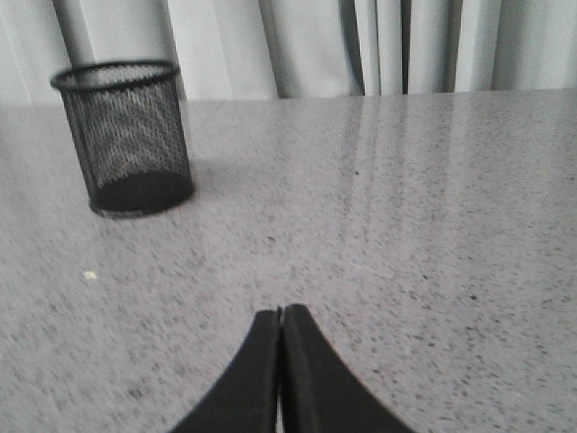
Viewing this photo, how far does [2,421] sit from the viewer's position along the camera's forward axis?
0.200 metres

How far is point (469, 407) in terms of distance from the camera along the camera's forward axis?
18.9 centimetres

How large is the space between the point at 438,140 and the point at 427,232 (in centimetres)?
17.6

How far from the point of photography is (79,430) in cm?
19.4

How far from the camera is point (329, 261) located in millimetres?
286

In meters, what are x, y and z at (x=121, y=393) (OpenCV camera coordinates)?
(-0.072, 0.076, 0.209)

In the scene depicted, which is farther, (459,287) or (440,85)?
(440,85)

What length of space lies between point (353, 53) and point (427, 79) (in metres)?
0.100

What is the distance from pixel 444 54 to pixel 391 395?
0.520 metres

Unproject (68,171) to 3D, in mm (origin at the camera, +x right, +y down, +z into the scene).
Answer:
(-205, -42, 449)

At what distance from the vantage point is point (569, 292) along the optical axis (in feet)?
0.805

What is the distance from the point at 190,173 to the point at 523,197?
248 millimetres

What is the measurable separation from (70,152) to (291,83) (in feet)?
0.991

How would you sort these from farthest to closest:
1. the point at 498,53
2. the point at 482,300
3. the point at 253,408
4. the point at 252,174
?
the point at 498,53, the point at 252,174, the point at 482,300, the point at 253,408

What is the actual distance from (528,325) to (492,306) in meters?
0.018

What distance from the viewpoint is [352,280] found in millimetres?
266

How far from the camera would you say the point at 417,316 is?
0.779 ft

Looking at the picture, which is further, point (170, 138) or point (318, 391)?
point (170, 138)

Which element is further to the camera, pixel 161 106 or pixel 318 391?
pixel 161 106

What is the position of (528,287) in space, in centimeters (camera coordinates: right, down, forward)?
(12.3, 3.7, 25.1)

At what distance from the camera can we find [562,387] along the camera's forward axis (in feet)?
0.640

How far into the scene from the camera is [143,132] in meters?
0.335

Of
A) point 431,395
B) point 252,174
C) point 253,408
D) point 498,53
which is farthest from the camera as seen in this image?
point 498,53
